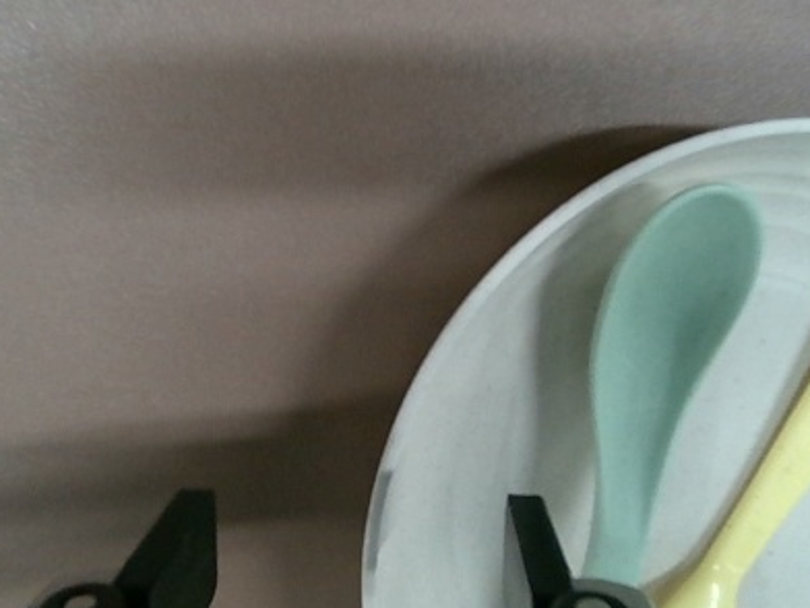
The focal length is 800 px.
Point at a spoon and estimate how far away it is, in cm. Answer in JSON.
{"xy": [680, 282], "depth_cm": 17.8}
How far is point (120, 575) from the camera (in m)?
0.124
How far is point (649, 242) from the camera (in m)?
0.172
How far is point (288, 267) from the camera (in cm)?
18.0
